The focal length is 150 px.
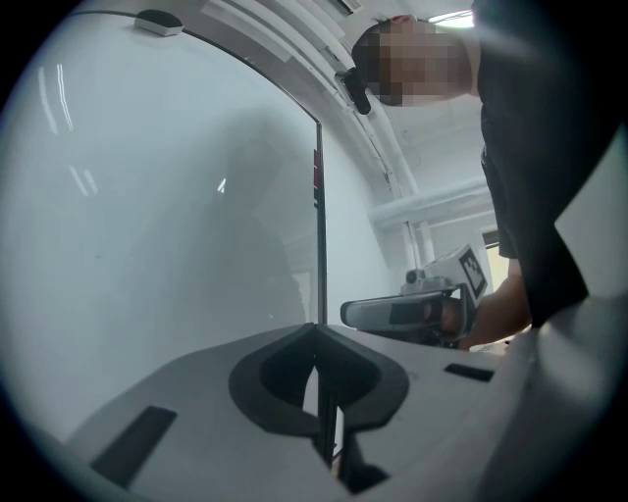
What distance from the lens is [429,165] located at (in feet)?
4.560

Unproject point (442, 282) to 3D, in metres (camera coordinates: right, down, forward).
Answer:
(0.149, 0.037, 0.139)

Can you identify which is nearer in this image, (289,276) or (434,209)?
(289,276)

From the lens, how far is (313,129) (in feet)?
1.116

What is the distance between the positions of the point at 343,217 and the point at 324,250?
854 millimetres

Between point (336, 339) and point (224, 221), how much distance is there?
0.500 feet

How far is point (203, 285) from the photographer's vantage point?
0.118 metres

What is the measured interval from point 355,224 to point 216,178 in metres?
1.153

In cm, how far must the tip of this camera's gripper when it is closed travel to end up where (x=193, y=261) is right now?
12.7

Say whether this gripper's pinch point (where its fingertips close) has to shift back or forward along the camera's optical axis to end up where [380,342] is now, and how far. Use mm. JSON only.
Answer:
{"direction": "back", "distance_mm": 41}

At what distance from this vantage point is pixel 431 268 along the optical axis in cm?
16.2

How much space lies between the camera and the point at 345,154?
1.391 m

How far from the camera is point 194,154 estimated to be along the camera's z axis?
0.399ft

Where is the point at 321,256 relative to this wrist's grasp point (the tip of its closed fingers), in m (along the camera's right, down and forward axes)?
(0.005, -0.044, 0.143)

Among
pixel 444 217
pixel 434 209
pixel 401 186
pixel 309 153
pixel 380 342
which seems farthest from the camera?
pixel 401 186

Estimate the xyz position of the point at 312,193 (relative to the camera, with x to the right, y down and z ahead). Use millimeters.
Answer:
(-2, -110, 271)

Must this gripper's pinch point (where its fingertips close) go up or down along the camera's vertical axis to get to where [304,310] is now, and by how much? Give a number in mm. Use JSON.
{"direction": "down", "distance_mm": 32}

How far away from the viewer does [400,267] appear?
163.0 centimetres

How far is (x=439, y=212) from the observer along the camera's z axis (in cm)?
117.5

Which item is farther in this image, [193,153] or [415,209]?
[415,209]

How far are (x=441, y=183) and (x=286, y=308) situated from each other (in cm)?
202.7

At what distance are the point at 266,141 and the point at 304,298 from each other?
258 mm

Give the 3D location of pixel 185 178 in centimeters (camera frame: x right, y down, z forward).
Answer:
(-13.1, -7.4, 11.5)

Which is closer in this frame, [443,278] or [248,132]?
[443,278]

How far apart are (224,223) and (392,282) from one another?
1.875 m

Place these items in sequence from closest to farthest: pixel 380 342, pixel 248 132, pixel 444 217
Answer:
pixel 380 342 < pixel 248 132 < pixel 444 217

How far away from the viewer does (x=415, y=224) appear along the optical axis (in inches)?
58.16
